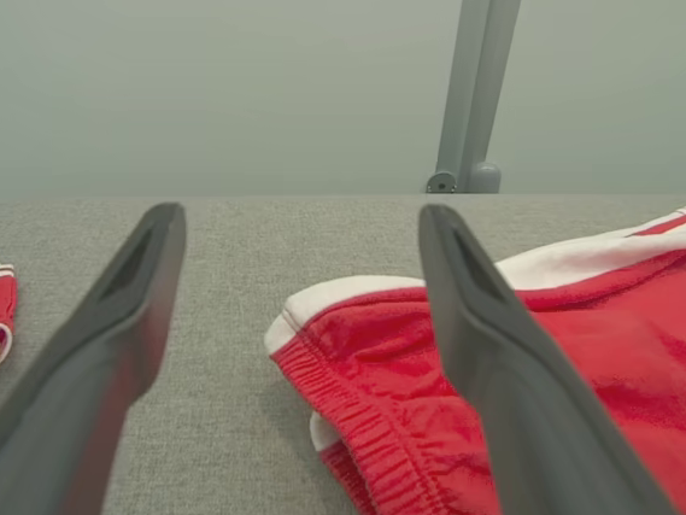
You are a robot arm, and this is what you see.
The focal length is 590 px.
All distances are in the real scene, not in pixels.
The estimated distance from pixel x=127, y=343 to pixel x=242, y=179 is sixty-three centimetres.
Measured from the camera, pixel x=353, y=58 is sixty-three centimetres away.
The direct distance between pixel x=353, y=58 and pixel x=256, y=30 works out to eleven centimetres.
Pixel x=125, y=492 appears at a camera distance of twenty-one centimetres.
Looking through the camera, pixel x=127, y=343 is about eight centimetres away.
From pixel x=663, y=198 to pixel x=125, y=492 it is forty-one centimetres.
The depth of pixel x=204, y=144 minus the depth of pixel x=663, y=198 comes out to twenty-two centimetres.
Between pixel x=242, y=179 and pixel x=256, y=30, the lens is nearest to pixel x=256, y=30.
